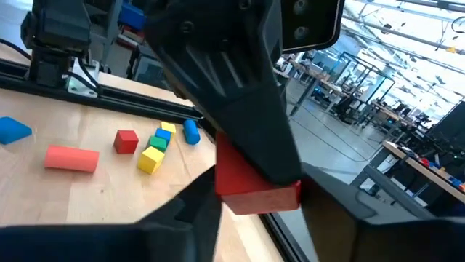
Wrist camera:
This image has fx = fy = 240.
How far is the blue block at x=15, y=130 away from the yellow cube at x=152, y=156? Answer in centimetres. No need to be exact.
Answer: 18 centimetres
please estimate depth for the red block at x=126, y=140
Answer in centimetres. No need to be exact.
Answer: 39 centimetres
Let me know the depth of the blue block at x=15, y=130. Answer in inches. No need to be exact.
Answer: 13 inches
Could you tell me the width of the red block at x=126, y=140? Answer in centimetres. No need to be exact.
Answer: 4 centimetres
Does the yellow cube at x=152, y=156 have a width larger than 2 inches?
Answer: no
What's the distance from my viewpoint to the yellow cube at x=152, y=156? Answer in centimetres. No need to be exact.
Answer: 39 centimetres
